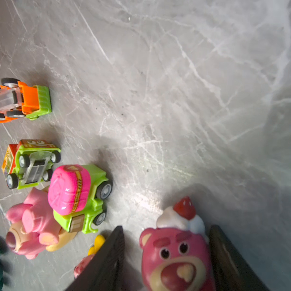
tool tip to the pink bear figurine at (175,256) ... 16 millimetres
